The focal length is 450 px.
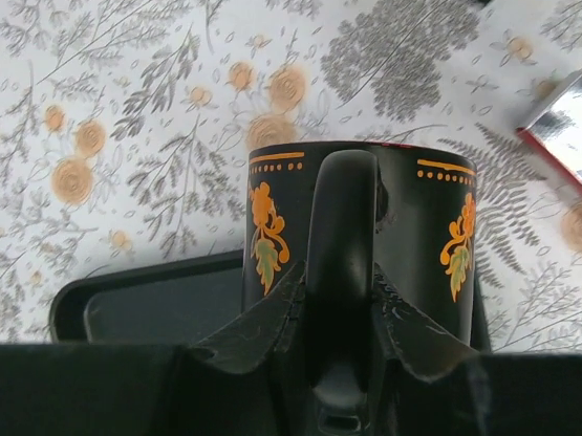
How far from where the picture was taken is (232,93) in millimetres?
356

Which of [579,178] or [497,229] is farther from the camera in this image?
[497,229]

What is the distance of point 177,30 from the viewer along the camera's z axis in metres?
0.37

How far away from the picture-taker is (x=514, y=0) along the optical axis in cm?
28.8

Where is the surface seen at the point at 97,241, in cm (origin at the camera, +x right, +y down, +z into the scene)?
(-16.3, 2.0, 40.3)

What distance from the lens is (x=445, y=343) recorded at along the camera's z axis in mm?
79

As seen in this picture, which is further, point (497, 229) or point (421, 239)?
point (497, 229)

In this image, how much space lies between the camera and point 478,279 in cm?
30.1

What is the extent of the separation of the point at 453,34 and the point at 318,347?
0.891 feet

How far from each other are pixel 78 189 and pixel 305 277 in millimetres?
345

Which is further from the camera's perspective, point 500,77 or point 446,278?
point 500,77

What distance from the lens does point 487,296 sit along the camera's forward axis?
0.31 meters

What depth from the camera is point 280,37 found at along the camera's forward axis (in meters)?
0.34

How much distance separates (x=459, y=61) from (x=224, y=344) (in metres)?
0.29

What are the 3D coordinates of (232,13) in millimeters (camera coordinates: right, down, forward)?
(-44, -158, 352)

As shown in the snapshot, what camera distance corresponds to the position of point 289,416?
9.9 cm

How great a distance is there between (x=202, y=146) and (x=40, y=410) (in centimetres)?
34.4

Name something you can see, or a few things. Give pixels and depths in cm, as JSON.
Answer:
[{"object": "mug", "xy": [427, 232], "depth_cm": 16.0}]
